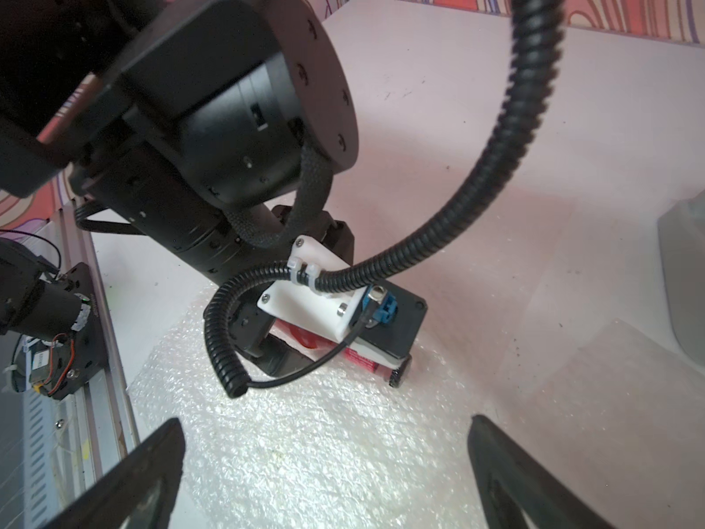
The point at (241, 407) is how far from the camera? ~27.9 centimeters
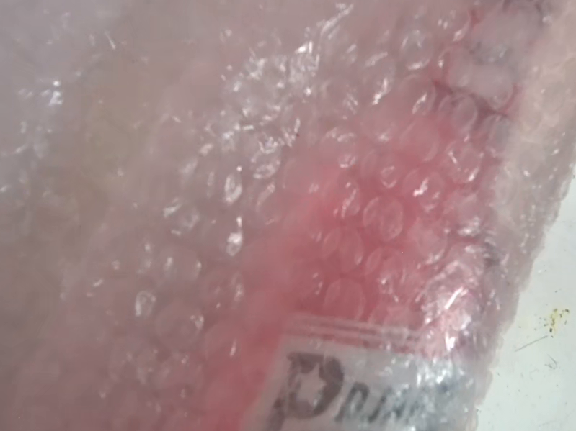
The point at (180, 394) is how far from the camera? ~13.3 centimeters
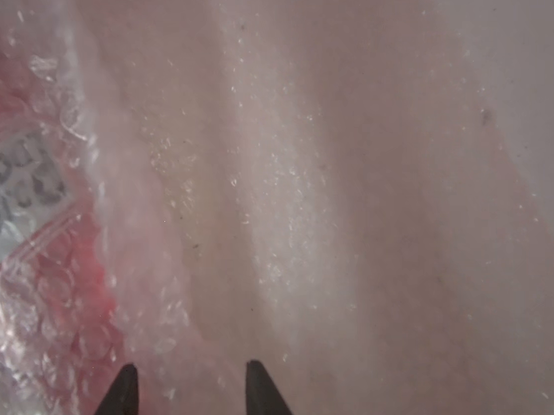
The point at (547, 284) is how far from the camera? ~20.8 centimeters
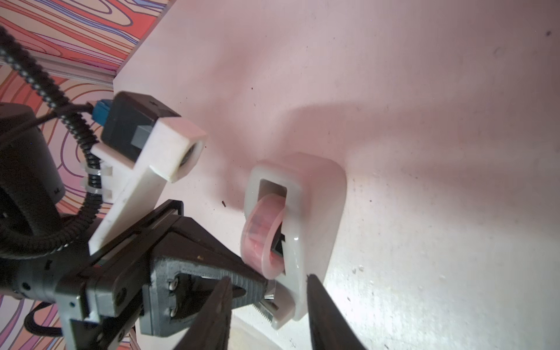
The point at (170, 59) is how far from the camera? ~32.3 centimeters
